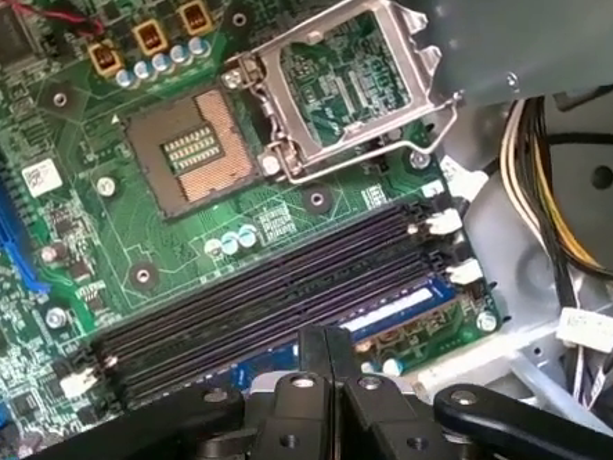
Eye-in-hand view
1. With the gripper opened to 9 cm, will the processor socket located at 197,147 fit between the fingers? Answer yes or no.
yes
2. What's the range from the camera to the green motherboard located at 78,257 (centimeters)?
21.5 cm
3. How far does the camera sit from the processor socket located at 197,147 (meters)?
0.211 m
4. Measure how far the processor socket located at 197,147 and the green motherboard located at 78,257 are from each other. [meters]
0.064 m
